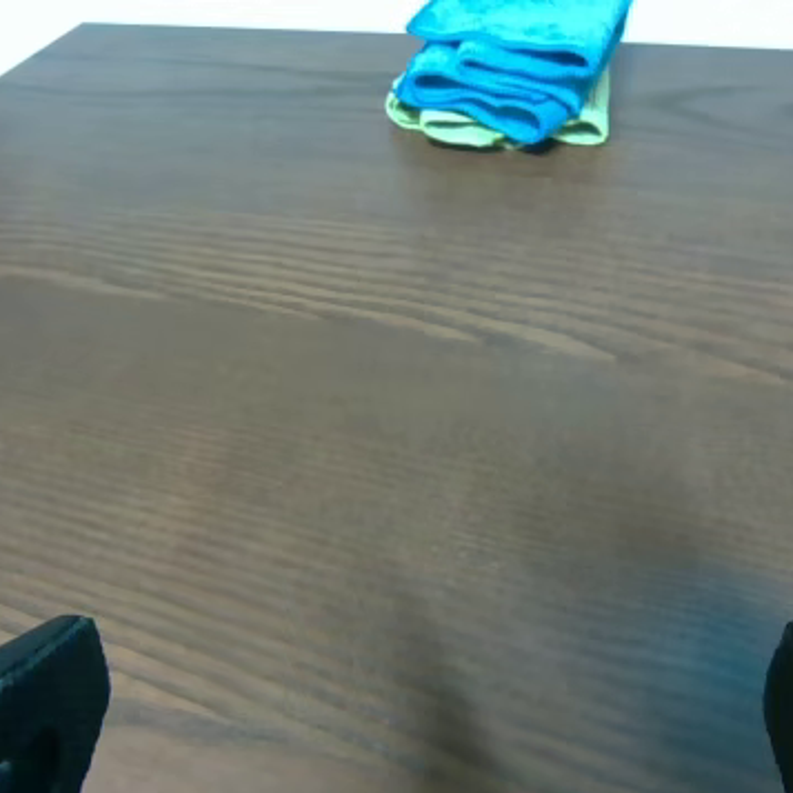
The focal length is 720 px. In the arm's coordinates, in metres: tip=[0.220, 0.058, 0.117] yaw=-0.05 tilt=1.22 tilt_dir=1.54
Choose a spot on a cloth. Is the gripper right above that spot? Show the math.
Cloth: at (507, 63)
Where the gripper would land: below the image
Gap right in the image ≈ 0.040 m
Gap up in the image ≈ 0.384 m
Image right, in the arm's axes = (cos(yaw), sin(yaw)) = (cos(-0.05), sin(-0.05)) = (0.999, -0.050)
Image up, in the arm's axes = (-sin(yaw), cos(yaw)) = (0.050, 0.999)
Move = gap right * image right + gap up * image up = 0.040 * (0.999, -0.050) + 0.384 * (0.050, 0.999) = (0.059, 0.382) m
Goal = tip + move = (0.220, 0.058) + (0.059, 0.382) = (0.279, 0.440) m
Distance to move = sqrt(0.059^2 + 0.382^2) = 0.387 m
Lined up (within 0.02 m)? 0.387 >= 0.02, so no
